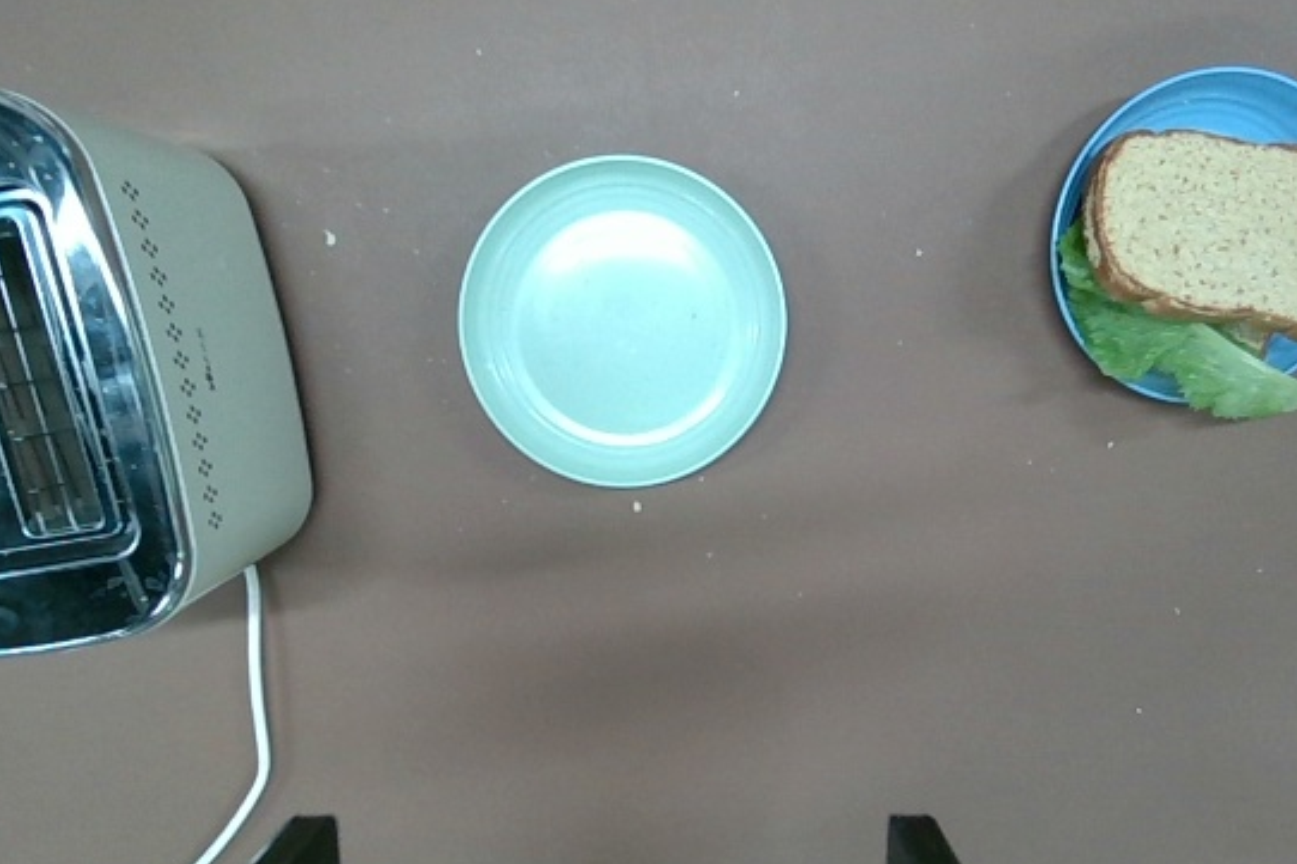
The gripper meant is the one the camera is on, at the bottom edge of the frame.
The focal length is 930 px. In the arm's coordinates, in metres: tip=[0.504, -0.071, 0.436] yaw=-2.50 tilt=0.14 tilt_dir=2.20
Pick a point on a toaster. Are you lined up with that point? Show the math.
Toaster: pixel (106, 436)
Where the gripper would land: (660, 426)
Error right in the picture ≈ -0.243 m
Error up in the picture ≈ 0.032 m
Picture right, in the arm's axes = (cos(yaw), sin(yaw)) = (cos(-2.50), sin(-2.50)) = (-0.801, -0.598)
Picture up, in the arm's axes = (-sin(yaw), cos(yaw)) = (0.598, -0.801)
Move = error right × picture right + error up × picture up = -0.243 × (-0.801, -0.598) + 0.032 × (0.598, -0.801) = (0.214, 0.120) m
New position = tip + move = (0.504, -0.071) + (0.214, 0.120) = (0.718, 0.049) m
Length of the move = √(0.214² + 0.120²) = 0.245 m
Lined up (within 0.02 m)? 0.245 ≥ 0.02, so no
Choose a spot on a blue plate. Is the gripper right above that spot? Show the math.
Blue plate: pixel (623, 295)
Where the gripper would land: (660, 426)
Error right in the picture ≈ -0.021 m
Error up in the picture ≈ 0.083 m
Picture right, in the arm's axes = (cos(yaw), sin(yaw)) = (cos(-2.50), sin(-2.50)) = (-0.801, -0.598)
Picture up, in the arm's axes = (-sin(yaw), cos(yaw)) = (0.598, -0.801)
Move = error right × picture right + error up × picture up = -0.021 × (-0.801, -0.598) + 0.083 × (0.598, -0.801) = (0.066, -0.054) m
New position = tip + move = (0.504, -0.071) + (0.066, -0.054) = (0.570, -0.125) m
Length of the move = √(0.066² + (-0.054)²) = 0.085 m
Lined up (within 0.02 m)? 0.085 ≥ 0.02, so no
